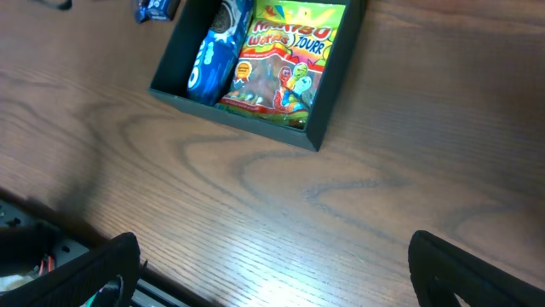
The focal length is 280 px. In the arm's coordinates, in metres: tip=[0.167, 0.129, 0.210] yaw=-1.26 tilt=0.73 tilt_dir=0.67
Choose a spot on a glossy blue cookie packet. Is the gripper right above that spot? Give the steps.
Glossy blue cookie packet: at (222, 43)
Going straight down, the gripper lands at: (331, 231)
Gap right in the picture ≈ -0.122 m
Gap up in the picture ≈ 0.232 m
Picture right, in the arm's axes = (cos(yaw), sin(yaw)) = (cos(-1.26), sin(-1.26)) = (0.306, -0.952)
Picture up, in the arm's axes = (-sin(yaw), cos(yaw)) = (0.952, 0.306)
Move = gap right × picture right + gap up × picture up = -0.122 × (0.306, -0.952) + 0.232 × (0.952, 0.306) = (0.184, 0.187) m
Goal = tip + move = (0.167, 0.129) + (0.184, 0.187) = (0.351, 0.316) m
Length of the move = √(0.184² + 0.187²) = 0.262 m
Lined up (within 0.02 m)? 0.262 ≥ 0.02, so no
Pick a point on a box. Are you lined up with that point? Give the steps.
Box: at (169, 83)
Going straight down, the gripper lands at: (331, 231)
Gap right in the picture ≈ -0.182 m
Gap up in the picture ≈ 0.174 m
Picture right, in the arm's axes = (cos(yaw), sin(yaw)) = (cos(-1.26), sin(-1.26)) = (0.306, -0.952)
Picture up, in the arm's axes = (-sin(yaw), cos(yaw)) = (0.952, 0.306)
Move = gap right × picture right + gap up × picture up = -0.182 × (0.306, -0.952) + 0.174 × (0.952, 0.306) = (0.110, 0.227) m
Goal = tip + move = (0.167, 0.129) + (0.110, 0.227) = (0.277, 0.356) m
Length of the move = √(0.110² + 0.227²) = 0.252 m
Lined up (within 0.02 m)? 0.252 ≥ 0.02, so no
